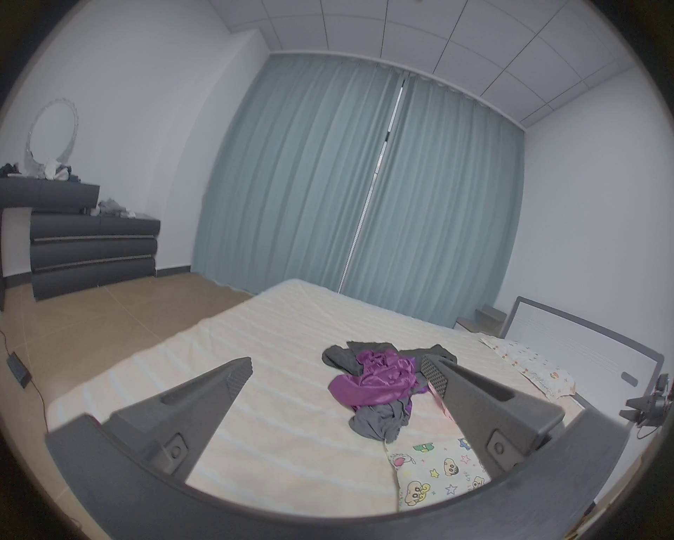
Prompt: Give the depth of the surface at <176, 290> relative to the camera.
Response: 1.30 m

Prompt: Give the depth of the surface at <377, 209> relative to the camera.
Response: 1.52 m

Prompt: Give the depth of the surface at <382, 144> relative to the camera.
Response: 1.43 m

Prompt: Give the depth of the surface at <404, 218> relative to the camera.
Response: 1.52 m

